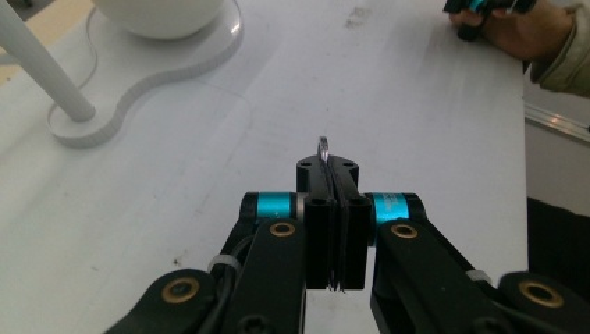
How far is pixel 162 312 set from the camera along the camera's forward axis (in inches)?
2.01

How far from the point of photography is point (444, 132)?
30.1 centimetres

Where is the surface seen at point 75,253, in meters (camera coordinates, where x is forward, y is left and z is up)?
(0.220, 0.161, -0.064)

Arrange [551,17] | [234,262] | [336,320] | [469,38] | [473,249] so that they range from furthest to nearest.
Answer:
1. [469,38]
2. [551,17]
3. [473,249]
4. [336,320]
5. [234,262]

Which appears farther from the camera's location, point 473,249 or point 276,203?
point 473,249

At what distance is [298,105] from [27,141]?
24.5 centimetres

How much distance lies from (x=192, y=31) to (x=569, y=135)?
141.3 cm

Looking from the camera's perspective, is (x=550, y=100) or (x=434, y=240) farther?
(x=550, y=100)

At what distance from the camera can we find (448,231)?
250 mm

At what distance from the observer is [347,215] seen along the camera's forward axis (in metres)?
0.080

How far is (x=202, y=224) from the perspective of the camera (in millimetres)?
238

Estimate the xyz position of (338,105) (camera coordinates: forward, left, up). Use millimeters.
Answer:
(309, -45, 63)

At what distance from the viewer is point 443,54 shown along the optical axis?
1.176 feet

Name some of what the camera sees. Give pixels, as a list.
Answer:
- clip (322, 146)

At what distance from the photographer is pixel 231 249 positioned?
7.5 cm

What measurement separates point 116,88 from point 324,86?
0.668ft

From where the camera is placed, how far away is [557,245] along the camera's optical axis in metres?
0.346

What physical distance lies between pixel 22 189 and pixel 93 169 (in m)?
0.053
